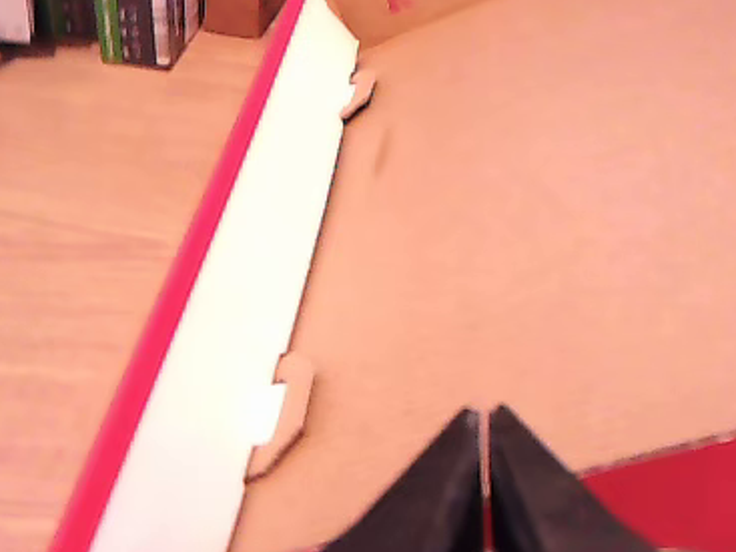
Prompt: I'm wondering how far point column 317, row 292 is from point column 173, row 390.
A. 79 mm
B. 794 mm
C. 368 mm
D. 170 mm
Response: A

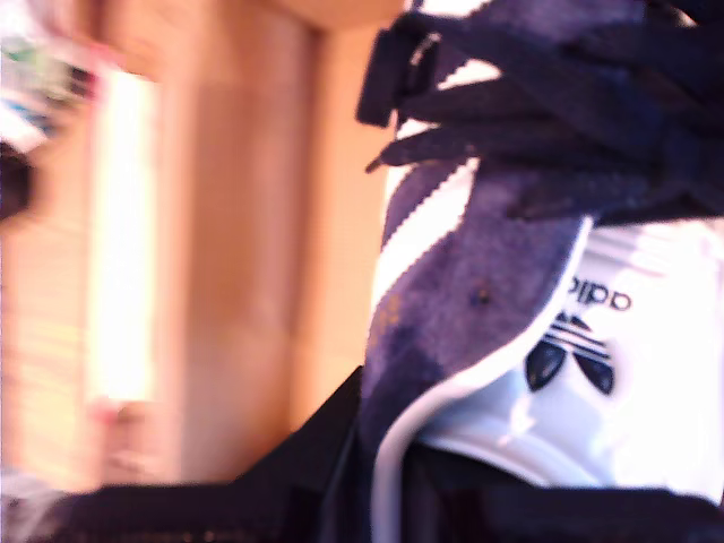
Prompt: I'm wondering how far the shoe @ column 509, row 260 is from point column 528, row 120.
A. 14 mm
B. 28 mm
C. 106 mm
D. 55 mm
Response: B

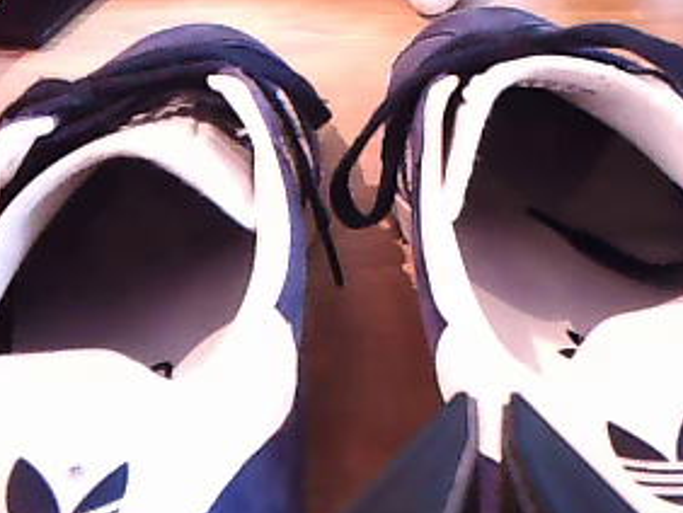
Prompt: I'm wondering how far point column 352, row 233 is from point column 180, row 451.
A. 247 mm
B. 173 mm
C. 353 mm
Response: B

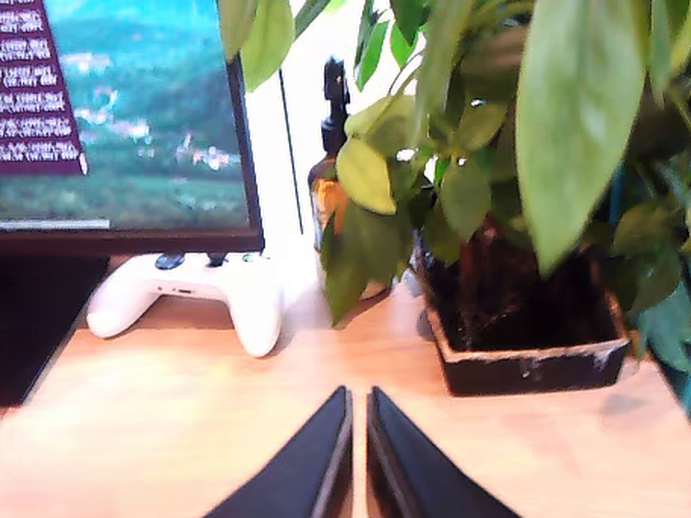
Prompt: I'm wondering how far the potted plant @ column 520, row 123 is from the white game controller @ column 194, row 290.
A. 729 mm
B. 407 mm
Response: B

